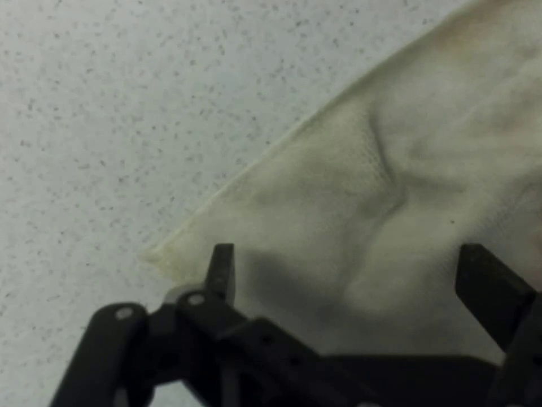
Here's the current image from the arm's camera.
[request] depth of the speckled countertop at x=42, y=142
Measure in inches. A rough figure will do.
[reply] 7 in
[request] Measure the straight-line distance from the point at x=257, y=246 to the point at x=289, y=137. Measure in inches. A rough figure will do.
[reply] 2 in
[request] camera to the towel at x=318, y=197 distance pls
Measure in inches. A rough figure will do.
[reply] 7 in
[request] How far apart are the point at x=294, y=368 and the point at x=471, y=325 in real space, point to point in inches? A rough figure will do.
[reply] 5 in
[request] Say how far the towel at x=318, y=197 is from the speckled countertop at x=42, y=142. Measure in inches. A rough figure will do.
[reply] 5 in
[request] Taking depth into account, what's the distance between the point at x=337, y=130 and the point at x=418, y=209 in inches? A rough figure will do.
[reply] 2 in
